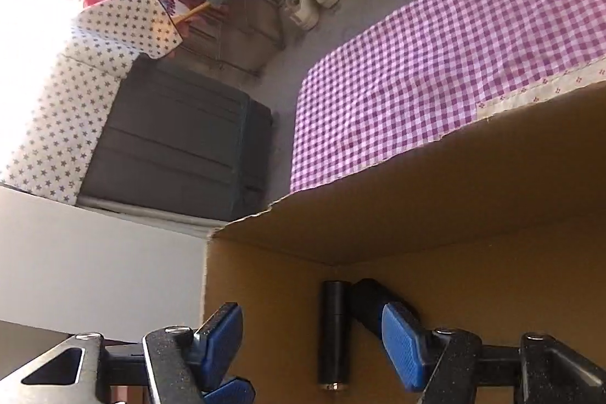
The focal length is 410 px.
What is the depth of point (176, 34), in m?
1.066
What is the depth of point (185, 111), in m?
1.070
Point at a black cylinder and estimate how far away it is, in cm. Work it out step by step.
Location: (334, 334)
Edge pixels: (332, 390), (337, 280)
Span in the image = √((337 - 332)² + (390 - 280)²) = 110 px
Physical span ≈ 7.5 cm
Depth = focal length × physical span / span in the image = 410 × 7.5 / 110 = 28.0 cm
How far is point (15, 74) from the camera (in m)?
0.868
